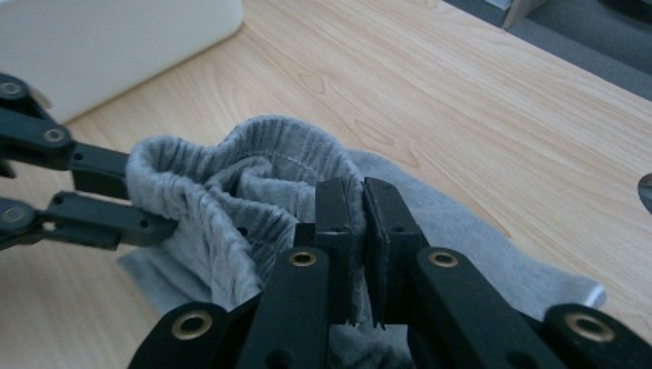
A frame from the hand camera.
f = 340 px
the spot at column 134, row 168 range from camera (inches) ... 4
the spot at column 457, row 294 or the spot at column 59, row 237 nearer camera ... spot at column 457, row 294
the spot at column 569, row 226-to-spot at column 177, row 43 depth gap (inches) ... 3
